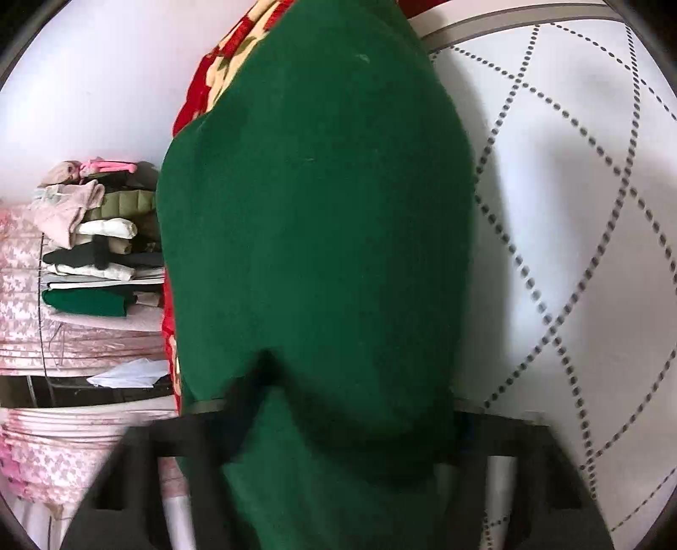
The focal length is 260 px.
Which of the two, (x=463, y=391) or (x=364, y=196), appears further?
(x=463, y=391)

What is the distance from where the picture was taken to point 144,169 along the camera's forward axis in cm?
117.6

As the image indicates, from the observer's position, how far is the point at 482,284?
0.085 m

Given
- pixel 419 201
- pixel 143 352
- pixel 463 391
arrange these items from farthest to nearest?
1. pixel 143 352
2. pixel 463 391
3. pixel 419 201

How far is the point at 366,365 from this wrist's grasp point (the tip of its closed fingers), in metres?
0.064

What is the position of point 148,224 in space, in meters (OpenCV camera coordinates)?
(-1.200, -0.407, 1.238)

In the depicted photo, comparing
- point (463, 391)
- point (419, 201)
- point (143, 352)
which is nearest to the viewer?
point (419, 201)

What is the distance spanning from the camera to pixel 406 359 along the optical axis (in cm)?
6.8

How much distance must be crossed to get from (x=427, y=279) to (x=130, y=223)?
5.282ft

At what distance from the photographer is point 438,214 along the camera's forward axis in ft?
0.210

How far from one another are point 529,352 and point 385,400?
54 mm

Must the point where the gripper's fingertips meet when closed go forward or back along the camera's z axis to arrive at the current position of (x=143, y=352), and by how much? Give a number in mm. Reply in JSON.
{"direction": "forward", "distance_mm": 1156}

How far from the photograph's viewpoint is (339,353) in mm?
70

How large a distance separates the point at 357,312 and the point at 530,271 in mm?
62

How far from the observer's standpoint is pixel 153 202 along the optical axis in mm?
1225

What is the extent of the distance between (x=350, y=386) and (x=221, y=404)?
0.039 metres

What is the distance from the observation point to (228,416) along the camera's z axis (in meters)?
0.064

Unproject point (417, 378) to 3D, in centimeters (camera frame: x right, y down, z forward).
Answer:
(2.1, 2.4, 6.8)

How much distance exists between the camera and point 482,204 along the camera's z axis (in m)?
0.084

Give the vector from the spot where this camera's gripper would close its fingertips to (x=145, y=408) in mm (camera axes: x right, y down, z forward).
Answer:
(-1405, 796, 1180)

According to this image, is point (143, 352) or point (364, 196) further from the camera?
point (143, 352)

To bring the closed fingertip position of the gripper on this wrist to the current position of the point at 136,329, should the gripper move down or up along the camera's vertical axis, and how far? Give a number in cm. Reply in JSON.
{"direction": "down", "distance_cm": 19.4}

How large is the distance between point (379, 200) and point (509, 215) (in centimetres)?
5.3

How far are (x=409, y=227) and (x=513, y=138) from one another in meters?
0.065

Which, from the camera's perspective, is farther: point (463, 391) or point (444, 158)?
point (463, 391)

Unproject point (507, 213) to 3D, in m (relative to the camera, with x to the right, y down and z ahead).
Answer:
(0.059, -0.027, 0.077)

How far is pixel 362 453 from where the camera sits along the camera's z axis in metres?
0.069
